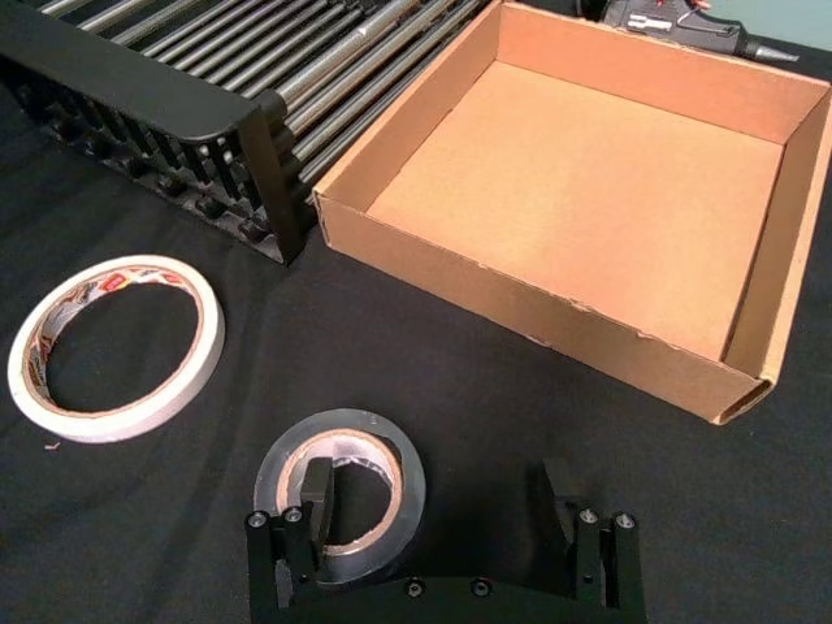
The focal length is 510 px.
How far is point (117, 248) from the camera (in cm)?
27.4
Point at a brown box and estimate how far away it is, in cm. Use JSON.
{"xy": [605, 189], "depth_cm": 28.2}
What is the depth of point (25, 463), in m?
0.21
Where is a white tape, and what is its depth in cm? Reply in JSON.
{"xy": [128, 421], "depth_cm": 20.8}
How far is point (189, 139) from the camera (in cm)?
18.3
